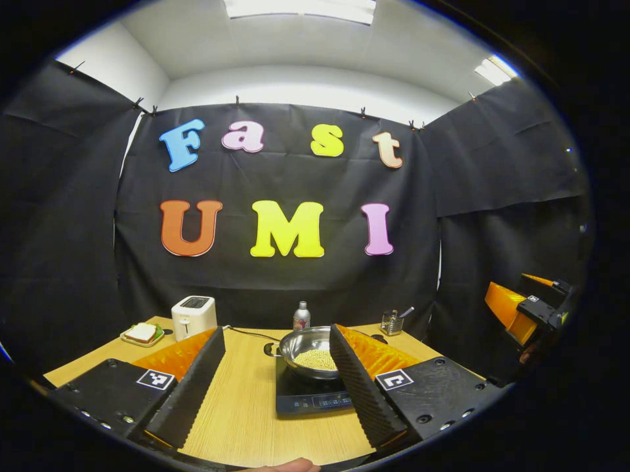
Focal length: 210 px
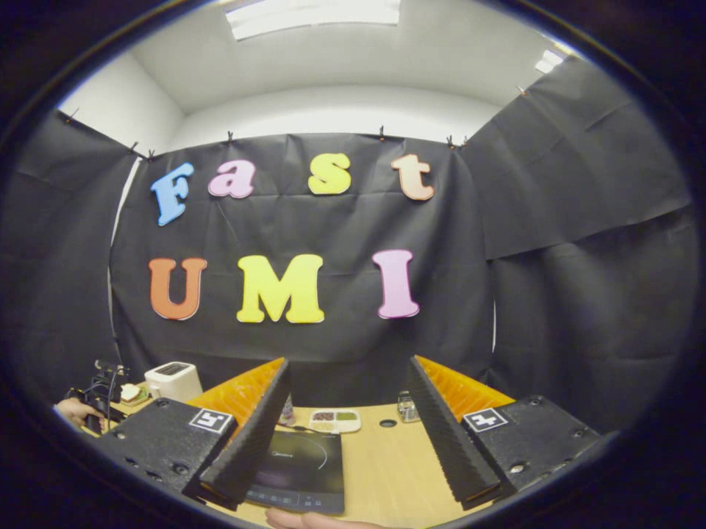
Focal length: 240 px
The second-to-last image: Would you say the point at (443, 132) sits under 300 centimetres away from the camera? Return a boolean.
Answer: True
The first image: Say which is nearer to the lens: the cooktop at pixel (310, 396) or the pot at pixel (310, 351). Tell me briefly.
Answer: The cooktop is the nearer one.
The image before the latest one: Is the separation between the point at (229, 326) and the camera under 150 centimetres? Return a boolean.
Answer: True
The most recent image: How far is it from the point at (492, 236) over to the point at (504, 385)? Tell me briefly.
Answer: 71.9 centimetres or so.
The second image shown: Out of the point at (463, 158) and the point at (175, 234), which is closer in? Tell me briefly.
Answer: I'd say the point at (175, 234).
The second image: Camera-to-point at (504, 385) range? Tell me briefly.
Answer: Estimated at 68.7 centimetres.
